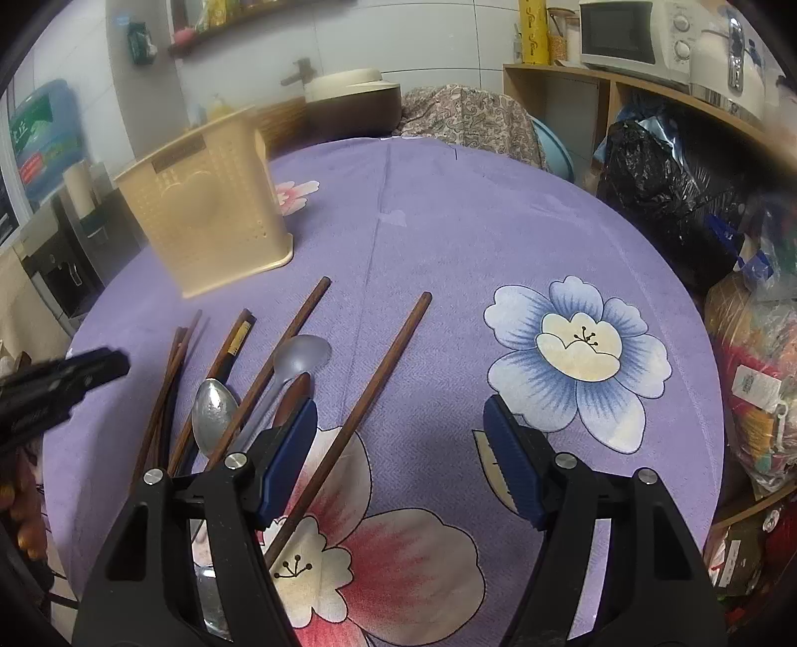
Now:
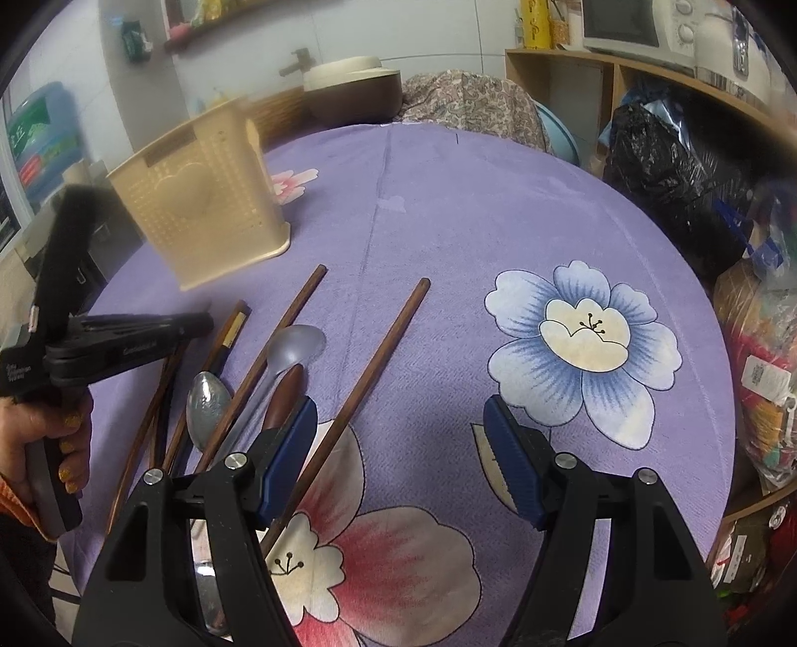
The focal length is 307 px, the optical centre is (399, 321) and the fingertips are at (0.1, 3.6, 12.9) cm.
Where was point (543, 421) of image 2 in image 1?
[540, 427]
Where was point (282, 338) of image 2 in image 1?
[288, 348]
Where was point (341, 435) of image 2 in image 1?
[349, 442]
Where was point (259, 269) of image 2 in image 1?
[263, 279]
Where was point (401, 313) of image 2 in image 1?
[404, 326]
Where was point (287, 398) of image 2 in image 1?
[295, 406]
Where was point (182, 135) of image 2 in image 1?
[191, 142]
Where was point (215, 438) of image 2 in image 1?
[222, 445]
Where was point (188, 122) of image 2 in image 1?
[198, 130]
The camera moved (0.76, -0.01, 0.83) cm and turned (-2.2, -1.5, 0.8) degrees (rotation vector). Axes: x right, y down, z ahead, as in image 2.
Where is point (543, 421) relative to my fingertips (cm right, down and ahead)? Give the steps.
Same point in image 1: (540, 427)
Lens distortion: too large to triangulate
Depth by eye ~ 13.9 cm
Right of the camera ~ 7.4 cm
Down from the camera ~ 5.1 cm
Offset = (right, down, depth) - fingertips = (7.4, 5.1, 13.9) - (0.1, 3.6, 12.9) = (7.3, 1.5, 1.0) cm
Between the fingers? no
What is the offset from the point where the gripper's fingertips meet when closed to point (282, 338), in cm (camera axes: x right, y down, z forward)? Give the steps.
Same point in image 1: (288, 348)
Lens distortion: small
Without the rotation = (288, 348) rotated by (2.2, 1.5, -0.8) degrees = (298, 337)
Disparity in x = 298 - 282 = 16 px
Pixels from centre = 298 - 399 = -101 px
Depth = (focal length * move right - pixels from centre * move ahead) / disparity = (307 * 0.76 - (-101) * 0.83) / 16 = (233.32 - (-83.83)) / 16 = 317.15 / 16 = 19.8 cm
Right of the camera ~ -8.0 cm
Down from the camera ~ 1.2 cm
Offset = (right, down, depth) - fingertips = (-8.0, 1.2, 19.8) - (0.1, 3.6, 12.9) = (-8.1, -2.4, 6.9) cm
Between the fingers? no
